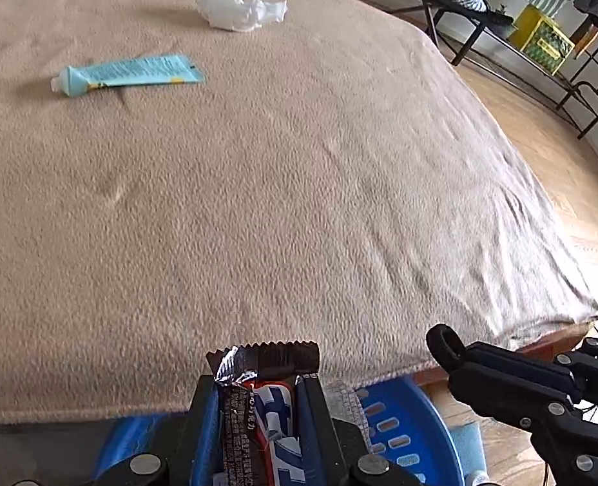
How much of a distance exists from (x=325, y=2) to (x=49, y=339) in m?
0.53

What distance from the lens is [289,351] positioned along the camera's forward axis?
0.12 metres

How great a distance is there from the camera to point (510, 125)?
1562mm

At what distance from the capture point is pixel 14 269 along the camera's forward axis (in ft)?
0.48

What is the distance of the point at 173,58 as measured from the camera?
269 millimetres

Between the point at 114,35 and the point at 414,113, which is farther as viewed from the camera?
the point at 414,113

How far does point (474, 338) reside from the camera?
0.24 meters

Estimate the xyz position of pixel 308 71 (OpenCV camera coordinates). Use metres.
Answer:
(0.011, -0.155, 0.337)

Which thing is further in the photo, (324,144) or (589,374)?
(324,144)

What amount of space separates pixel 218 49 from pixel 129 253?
21.2cm

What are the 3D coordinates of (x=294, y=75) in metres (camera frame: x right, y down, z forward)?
(-0.001, -0.146, 0.324)

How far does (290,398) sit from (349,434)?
29mm

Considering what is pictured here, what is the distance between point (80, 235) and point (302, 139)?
0.533ft

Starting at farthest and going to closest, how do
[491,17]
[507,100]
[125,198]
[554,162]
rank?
[507,100] > [554,162] > [491,17] > [125,198]

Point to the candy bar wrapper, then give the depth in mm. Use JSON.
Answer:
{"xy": [267, 462], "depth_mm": 97}

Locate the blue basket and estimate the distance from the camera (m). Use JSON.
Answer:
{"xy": [402, 417], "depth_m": 0.273}

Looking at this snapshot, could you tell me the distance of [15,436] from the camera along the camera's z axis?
31.0 cm

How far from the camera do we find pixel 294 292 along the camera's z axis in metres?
0.20

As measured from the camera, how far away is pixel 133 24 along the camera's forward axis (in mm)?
286
